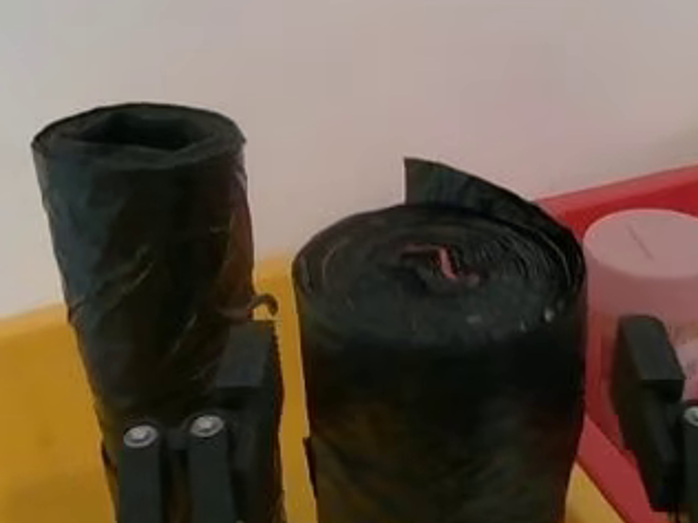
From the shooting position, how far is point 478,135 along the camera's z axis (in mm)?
430

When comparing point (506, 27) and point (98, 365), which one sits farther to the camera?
point (506, 27)

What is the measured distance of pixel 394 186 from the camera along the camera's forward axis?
16.84 inches

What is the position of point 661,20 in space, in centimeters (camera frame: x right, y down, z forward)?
(16.4, -12.6, 44.4)

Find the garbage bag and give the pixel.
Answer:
(436, 354)

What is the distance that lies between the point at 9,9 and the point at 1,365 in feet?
0.447

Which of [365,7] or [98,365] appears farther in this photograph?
[365,7]

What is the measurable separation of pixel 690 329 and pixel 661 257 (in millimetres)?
29

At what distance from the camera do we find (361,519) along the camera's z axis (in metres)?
0.167

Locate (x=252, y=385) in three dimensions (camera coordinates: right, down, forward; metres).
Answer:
(-0.017, 0.023, 0.162)

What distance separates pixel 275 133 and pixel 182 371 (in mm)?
190

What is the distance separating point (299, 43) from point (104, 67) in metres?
0.081

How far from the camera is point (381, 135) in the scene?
0.413 metres

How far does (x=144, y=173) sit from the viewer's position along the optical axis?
7.98 inches

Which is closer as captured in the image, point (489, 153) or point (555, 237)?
point (555, 237)

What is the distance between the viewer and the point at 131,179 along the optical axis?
0.203 m

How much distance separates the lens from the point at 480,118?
426mm

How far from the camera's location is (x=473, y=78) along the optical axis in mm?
416
